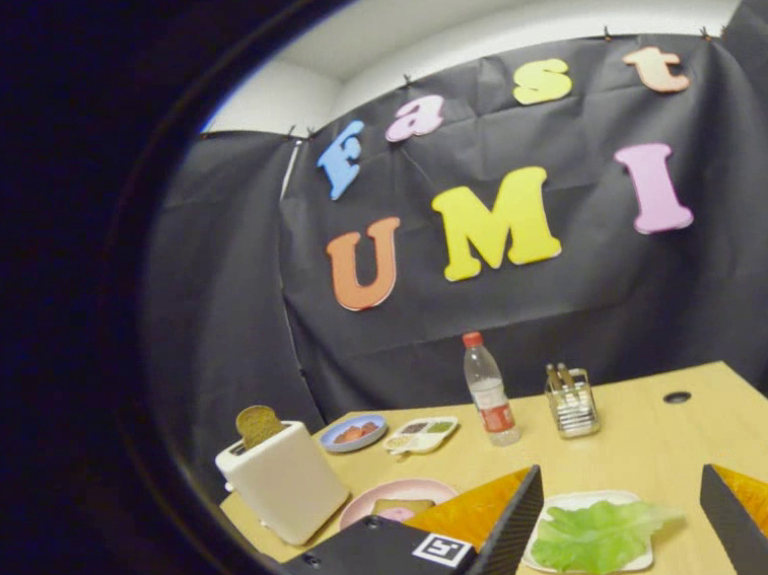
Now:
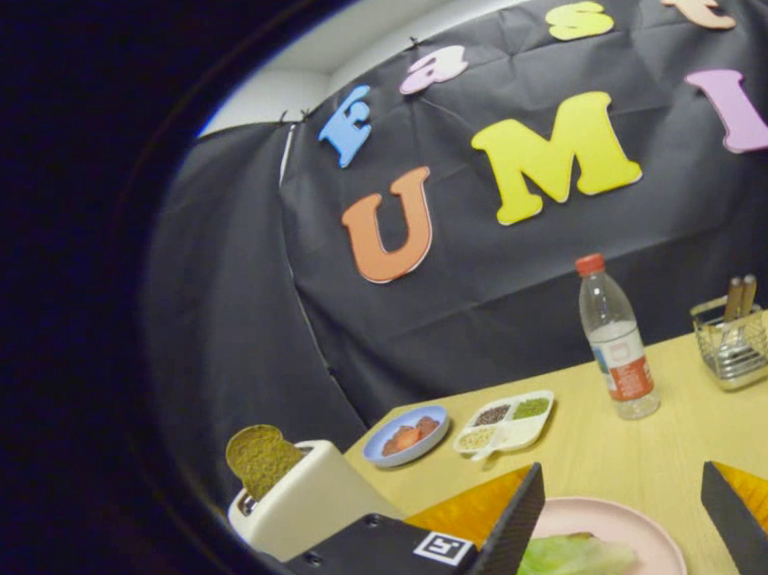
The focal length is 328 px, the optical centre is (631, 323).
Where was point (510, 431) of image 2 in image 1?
[421, 440]
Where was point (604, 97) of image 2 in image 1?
[541, 174]
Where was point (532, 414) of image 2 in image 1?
[439, 431]
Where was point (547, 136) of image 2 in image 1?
[490, 207]
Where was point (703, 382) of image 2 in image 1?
[551, 428]
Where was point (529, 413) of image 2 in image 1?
[438, 430]
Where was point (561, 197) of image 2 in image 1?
[495, 263]
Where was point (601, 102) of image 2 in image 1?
[537, 179]
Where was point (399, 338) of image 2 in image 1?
[361, 357]
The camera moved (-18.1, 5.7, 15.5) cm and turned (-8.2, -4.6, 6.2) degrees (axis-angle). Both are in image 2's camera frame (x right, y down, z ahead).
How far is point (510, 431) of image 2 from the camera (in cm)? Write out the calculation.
In image 1: (421, 440)
Lens distortion: too large to triangulate
Depth by eye ≈ 43.7 cm
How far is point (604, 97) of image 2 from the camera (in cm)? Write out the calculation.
In image 1: (541, 174)
Lens distortion: too large to triangulate
Depth by eye ≈ 62.0 cm
